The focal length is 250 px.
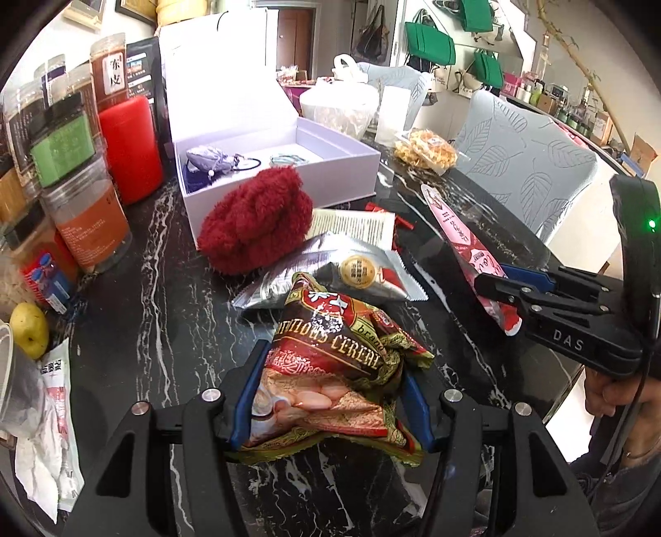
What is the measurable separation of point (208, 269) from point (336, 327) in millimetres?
167

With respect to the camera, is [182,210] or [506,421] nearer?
[506,421]

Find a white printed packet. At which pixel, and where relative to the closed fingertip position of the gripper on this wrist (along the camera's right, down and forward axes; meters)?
[351, 222], offset (0.019, -0.083, 0.078)

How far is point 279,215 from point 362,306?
0.282ft

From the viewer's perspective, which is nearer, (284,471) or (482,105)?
(284,471)

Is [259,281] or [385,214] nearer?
[259,281]

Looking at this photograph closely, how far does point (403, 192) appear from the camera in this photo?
1.066 feet

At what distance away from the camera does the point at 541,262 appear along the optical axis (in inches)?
10.14

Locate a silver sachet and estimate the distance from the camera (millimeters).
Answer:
(331, 272), 157 millimeters

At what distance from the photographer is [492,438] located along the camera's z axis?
0.193ft

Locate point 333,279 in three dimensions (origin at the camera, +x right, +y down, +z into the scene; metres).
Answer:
(0.003, 0.000, 0.159)

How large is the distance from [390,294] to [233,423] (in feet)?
0.373

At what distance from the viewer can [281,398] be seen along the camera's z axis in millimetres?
72

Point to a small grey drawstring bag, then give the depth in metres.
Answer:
[205,160], 0.292 metres

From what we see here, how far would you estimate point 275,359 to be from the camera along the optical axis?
8.0 centimetres

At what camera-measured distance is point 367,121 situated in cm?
39.6

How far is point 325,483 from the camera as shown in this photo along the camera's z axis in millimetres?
108

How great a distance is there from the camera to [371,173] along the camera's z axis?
28.3 centimetres

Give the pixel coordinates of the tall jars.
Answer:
[78,165]

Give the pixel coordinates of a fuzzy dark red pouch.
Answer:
(255,218)

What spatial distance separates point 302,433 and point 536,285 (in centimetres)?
20.3

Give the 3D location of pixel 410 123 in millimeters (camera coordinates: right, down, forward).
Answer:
(261, -503, 676)
